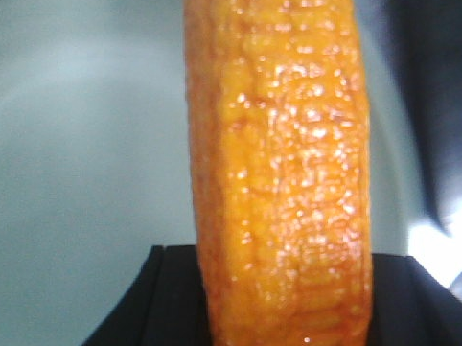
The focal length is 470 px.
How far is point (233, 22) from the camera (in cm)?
7.9
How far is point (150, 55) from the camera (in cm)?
15.8
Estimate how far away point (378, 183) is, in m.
0.16
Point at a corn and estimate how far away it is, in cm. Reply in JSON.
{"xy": [277, 97], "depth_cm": 8.0}
